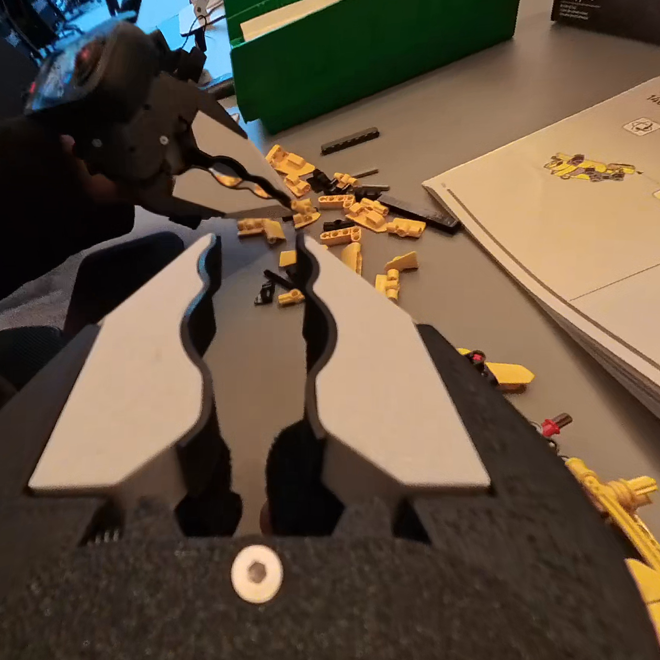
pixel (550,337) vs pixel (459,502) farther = Pixel (550,337)
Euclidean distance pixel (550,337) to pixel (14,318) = 0.62 metres
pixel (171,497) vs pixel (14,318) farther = Pixel (14,318)
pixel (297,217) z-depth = 0.35 metres
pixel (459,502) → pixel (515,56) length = 0.47 metres
